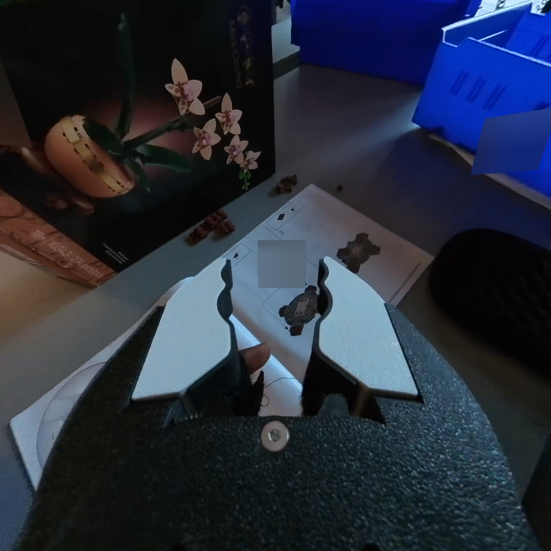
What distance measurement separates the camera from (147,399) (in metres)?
0.06

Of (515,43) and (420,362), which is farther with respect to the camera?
(515,43)

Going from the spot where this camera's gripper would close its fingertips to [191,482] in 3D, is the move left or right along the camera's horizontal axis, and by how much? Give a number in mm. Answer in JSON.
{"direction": "left", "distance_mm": 16}

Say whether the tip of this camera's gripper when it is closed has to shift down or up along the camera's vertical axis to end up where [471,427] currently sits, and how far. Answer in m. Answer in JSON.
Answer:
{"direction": "down", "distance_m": 0.044}

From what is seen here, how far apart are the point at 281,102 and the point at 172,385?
0.48m

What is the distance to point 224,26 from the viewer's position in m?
0.17

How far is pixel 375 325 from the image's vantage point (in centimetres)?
8.1

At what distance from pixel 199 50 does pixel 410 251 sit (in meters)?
0.27

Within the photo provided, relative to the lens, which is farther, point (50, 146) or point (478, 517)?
point (50, 146)

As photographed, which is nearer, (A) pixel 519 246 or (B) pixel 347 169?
(A) pixel 519 246

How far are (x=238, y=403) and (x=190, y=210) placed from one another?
0.21 m

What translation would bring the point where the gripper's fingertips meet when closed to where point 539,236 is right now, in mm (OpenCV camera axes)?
(301, -36, 120)

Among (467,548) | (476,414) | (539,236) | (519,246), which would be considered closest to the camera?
(467,548)

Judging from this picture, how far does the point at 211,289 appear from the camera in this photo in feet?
0.33

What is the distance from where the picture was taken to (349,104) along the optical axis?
15.80 inches

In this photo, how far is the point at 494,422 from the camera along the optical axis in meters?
0.19

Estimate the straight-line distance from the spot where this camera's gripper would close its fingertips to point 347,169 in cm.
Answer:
25.0

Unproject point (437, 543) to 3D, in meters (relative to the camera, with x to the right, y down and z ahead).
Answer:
(0.026, 0.043, 0.037)

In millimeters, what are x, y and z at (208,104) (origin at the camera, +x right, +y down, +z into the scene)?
(-58, -148, 201)

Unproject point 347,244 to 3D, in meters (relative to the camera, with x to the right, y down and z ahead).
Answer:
(0.084, -0.036, 0.268)

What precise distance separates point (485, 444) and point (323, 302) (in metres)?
0.06

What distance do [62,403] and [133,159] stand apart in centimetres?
21.7

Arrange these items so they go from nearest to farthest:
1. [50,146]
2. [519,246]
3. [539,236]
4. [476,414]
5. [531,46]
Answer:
1. [476,414]
2. [50,146]
3. [519,246]
4. [539,236]
5. [531,46]

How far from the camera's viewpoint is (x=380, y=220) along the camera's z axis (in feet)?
0.93

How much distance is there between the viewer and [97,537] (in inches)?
1.49

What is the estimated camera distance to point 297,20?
418 millimetres

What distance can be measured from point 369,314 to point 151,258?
256 mm
